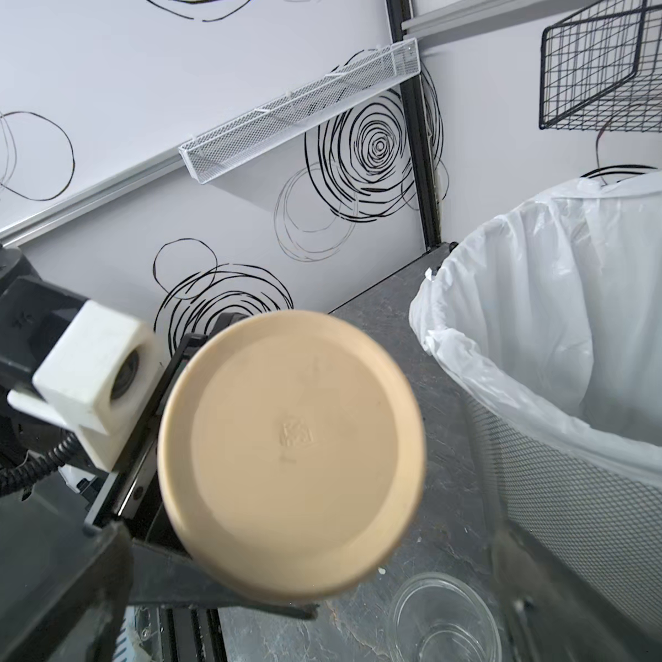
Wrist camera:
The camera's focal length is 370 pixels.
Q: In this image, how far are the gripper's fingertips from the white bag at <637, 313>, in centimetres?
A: Approx. 37.5 cm
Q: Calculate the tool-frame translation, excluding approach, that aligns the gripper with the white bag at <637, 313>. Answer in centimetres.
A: Right: 28.6 cm / down: 4.6 cm
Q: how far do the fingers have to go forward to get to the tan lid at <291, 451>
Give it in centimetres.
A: Approx. 2.2 cm
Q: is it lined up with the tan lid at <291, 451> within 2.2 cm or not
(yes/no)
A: Yes
